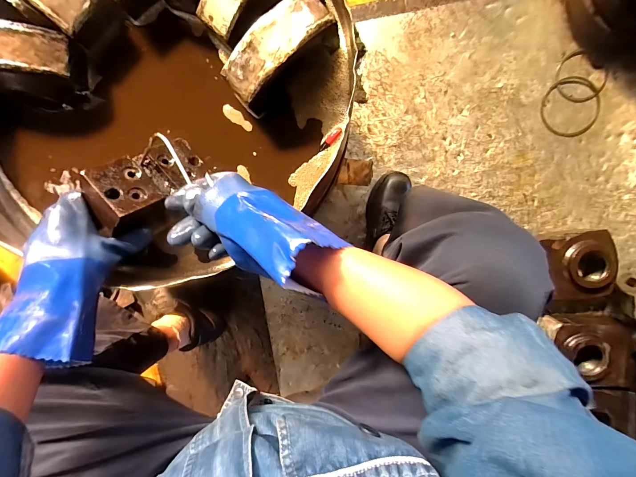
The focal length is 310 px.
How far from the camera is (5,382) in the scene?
27.8 cm

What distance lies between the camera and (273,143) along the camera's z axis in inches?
18.26

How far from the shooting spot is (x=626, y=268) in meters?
0.676

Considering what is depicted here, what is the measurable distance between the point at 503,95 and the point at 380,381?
0.727 metres

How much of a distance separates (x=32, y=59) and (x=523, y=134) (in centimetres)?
92.6

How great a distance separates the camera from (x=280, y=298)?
2.454 ft

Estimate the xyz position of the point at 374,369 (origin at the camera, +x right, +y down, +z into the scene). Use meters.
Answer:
(0.066, 0.154, 0.364)

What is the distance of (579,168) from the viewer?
0.716m

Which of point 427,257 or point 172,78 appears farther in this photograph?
point 172,78

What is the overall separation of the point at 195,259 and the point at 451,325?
375 millimetres

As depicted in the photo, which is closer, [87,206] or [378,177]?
[87,206]

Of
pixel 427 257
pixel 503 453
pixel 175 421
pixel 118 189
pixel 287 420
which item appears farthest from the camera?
pixel 175 421

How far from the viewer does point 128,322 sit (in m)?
0.581

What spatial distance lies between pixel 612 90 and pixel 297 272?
931mm

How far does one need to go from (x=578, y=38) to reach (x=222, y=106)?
85.6 centimetres

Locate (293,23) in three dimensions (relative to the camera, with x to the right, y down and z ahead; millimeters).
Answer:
(-30, -262, 379)

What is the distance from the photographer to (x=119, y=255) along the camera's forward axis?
0.396 metres

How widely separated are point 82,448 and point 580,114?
3.663 feet

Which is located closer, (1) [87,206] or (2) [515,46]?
(1) [87,206]

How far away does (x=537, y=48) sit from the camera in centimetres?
73.5

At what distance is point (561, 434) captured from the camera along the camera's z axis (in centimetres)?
15.8

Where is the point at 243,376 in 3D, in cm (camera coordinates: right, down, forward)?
(-18.7, 34.4, 77.5)

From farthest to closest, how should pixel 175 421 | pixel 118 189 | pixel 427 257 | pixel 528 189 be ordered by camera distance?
pixel 528 189
pixel 175 421
pixel 118 189
pixel 427 257
